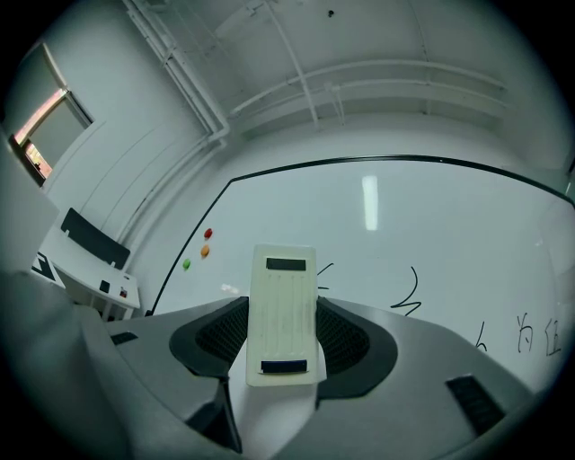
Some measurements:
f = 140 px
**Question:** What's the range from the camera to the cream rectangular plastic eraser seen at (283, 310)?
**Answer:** About 8.6 cm

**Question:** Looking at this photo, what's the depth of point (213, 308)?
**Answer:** About 6.8 cm

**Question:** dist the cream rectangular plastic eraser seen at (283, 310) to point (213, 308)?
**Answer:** About 4.6 cm

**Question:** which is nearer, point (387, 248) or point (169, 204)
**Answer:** Point (387, 248)

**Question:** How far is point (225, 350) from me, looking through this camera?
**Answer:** About 6.0 cm

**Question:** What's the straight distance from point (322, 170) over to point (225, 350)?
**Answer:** About 33.1 cm

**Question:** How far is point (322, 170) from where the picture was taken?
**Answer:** About 28.9 cm

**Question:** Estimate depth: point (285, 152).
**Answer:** About 120.5 cm

